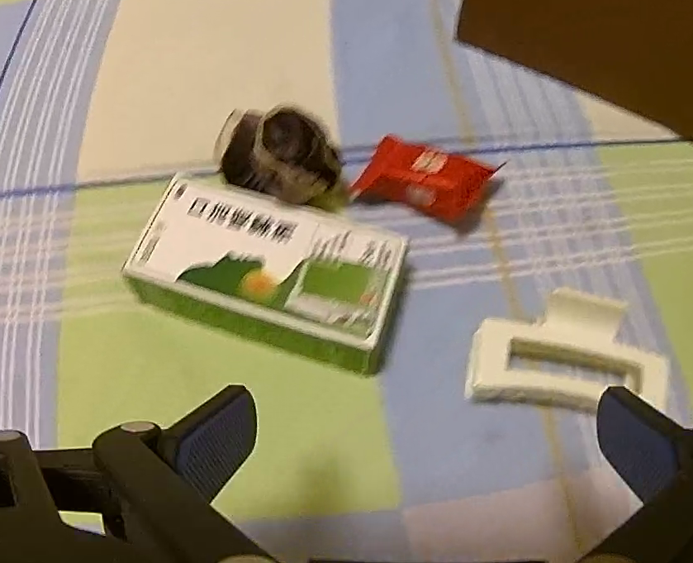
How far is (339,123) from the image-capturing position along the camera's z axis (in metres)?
0.330

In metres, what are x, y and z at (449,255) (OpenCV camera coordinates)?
(0.050, -0.013, 0.297)

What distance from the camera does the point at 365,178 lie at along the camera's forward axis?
0.300m

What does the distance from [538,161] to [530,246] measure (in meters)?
0.056

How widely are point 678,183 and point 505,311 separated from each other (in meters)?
0.142

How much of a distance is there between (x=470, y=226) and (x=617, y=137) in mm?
116

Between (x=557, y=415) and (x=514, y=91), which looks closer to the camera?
(x=557, y=415)

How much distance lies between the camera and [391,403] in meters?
0.263

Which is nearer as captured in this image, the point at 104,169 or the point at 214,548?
the point at 214,548

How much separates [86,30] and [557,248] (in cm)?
32.4

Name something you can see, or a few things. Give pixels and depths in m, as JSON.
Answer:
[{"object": "green-and-white carton", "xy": [268, 272], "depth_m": 0.257}, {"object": "red packet", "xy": [424, 177], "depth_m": 0.286}, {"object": "dark scrunchie", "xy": [280, 156], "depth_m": 0.270}, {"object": "white hair clip", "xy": [557, 359], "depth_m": 0.260}]

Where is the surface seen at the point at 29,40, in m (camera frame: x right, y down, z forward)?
(-0.221, -0.157, 0.356)

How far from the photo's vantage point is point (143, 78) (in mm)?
342

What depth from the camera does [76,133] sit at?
32.4cm

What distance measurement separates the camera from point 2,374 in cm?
26.2

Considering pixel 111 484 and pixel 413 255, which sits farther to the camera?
pixel 413 255

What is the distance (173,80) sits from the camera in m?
0.341

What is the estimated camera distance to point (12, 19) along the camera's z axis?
1.197ft
